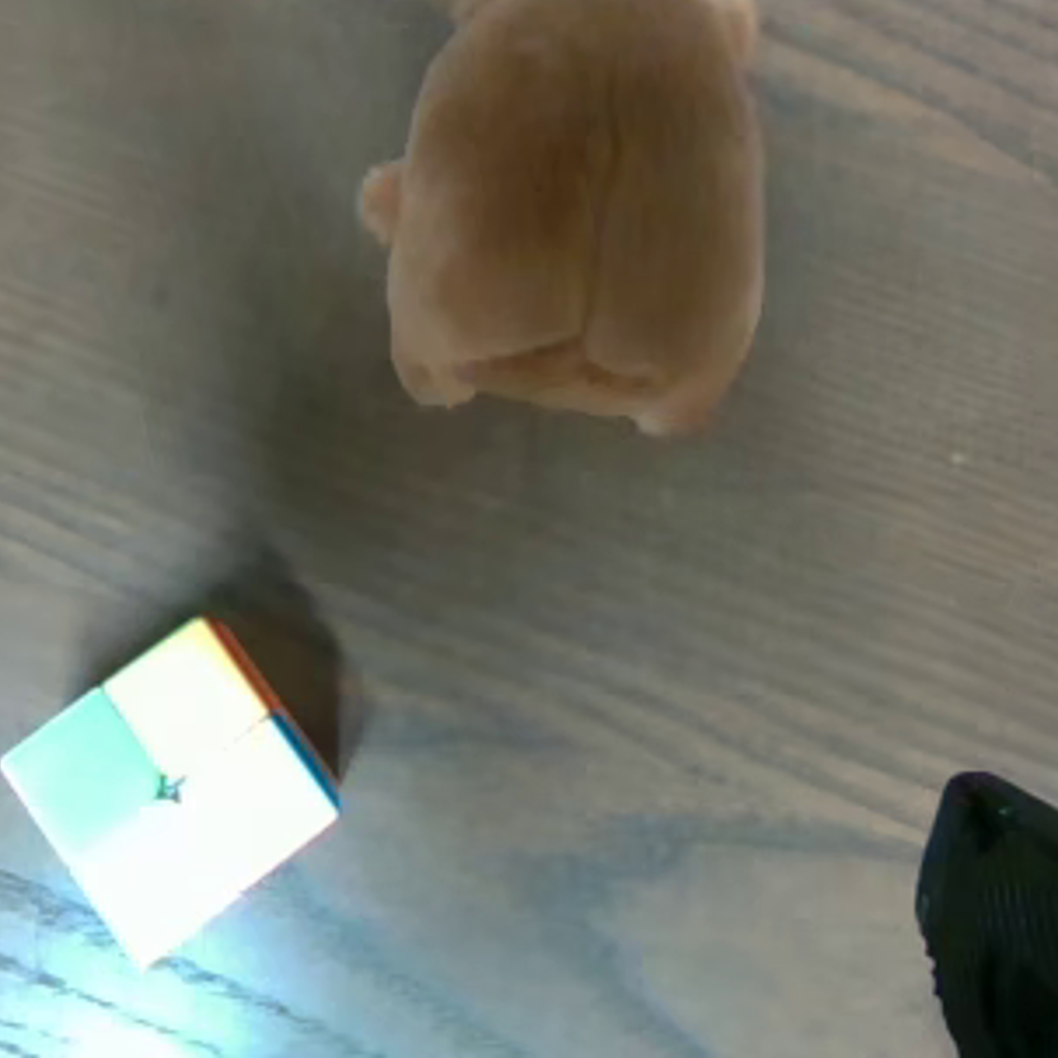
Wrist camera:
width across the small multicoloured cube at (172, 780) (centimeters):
5.1
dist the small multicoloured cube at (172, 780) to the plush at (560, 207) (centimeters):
13.7
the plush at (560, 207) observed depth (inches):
9.0
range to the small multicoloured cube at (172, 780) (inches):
8.8
